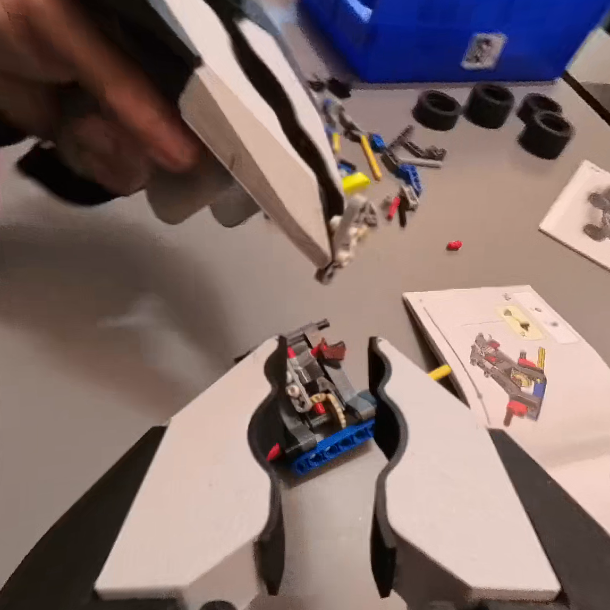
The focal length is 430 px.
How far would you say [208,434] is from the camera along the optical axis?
0.09 m

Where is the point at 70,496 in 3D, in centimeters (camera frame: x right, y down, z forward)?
(-10.3, 8.7, 18.1)

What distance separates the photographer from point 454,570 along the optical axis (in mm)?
57

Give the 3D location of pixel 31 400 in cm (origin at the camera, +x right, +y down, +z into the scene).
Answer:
(-13.2, 5.0, 20.9)

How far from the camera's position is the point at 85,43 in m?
0.15

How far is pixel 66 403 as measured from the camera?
8.28 inches

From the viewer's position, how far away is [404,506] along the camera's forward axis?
69mm

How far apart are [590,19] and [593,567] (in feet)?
1.97

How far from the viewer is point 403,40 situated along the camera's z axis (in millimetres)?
444

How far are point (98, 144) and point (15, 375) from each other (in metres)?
0.12

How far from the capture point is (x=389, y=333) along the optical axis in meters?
0.27

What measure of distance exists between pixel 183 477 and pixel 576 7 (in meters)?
0.59

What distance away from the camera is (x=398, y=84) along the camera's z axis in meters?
0.48

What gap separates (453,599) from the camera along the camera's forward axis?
0.06m

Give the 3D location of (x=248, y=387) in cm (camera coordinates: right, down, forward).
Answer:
(-1.4, 2.2, 10.4)
